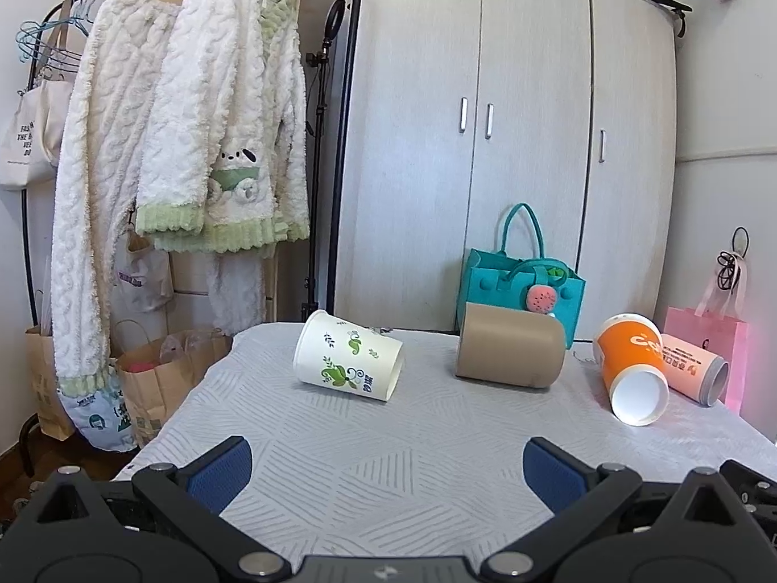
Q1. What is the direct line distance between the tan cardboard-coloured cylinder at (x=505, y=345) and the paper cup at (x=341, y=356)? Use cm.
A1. 15.3 centimeters.

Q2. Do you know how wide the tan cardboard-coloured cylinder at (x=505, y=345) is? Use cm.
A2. 7.1 centimeters.

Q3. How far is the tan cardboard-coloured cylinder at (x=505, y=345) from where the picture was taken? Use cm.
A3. 38.2 centimeters.

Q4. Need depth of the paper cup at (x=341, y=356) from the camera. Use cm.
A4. 33.5 centimeters.

